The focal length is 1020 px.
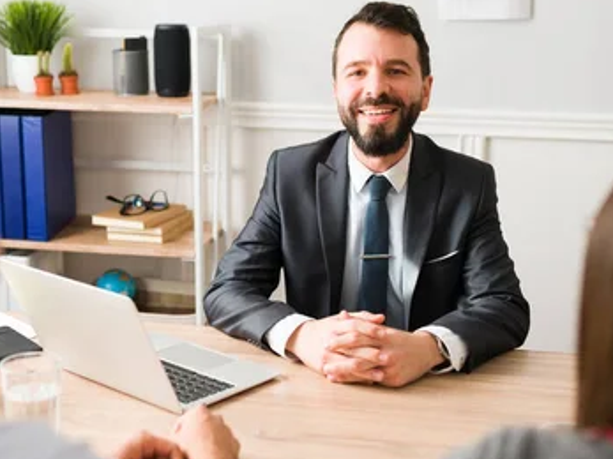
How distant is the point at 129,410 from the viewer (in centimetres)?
151

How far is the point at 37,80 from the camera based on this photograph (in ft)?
10.6

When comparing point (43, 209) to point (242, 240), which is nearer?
point (242, 240)

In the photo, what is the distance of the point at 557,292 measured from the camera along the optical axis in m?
3.27

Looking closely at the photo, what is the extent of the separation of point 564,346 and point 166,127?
58.8 inches

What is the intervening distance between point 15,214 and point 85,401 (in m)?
1.82

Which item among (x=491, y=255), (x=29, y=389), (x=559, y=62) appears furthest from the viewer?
(x=559, y=62)

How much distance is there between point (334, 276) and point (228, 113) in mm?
1365

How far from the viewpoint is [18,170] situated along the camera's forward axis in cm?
321

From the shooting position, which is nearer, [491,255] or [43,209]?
[491,255]

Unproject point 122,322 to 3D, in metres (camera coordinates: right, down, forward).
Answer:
(-0.26, 0.13, 1.44)

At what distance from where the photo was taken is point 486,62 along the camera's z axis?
3.18m

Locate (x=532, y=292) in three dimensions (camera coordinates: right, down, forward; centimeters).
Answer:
(73, 20, 329)

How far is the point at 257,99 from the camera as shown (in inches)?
132

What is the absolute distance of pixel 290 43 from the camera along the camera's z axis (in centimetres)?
329

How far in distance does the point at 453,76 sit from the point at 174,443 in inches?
84.3

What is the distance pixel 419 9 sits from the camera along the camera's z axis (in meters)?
3.18

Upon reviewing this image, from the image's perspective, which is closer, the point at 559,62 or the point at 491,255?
the point at 491,255

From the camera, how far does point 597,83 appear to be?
3.12m

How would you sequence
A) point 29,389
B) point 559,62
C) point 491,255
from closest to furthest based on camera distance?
point 29,389
point 491,255
point 559,62

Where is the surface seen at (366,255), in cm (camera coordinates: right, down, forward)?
(12, 5, 206)

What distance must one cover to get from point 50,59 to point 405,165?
174cm

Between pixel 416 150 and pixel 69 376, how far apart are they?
0.88m
